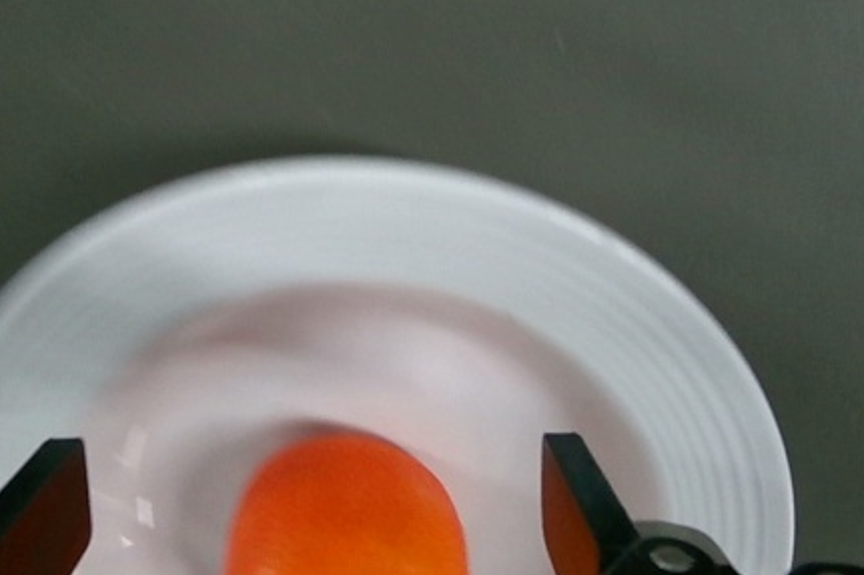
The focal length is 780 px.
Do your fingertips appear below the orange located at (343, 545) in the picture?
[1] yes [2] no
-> 2
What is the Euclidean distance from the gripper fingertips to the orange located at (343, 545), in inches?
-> 0.6 in
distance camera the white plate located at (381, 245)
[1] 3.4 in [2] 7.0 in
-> 2
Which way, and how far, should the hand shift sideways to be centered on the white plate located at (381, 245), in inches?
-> 0.5 in to the right
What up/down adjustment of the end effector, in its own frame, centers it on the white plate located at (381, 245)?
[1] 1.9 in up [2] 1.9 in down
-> 1
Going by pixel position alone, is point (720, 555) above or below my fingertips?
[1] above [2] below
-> 2
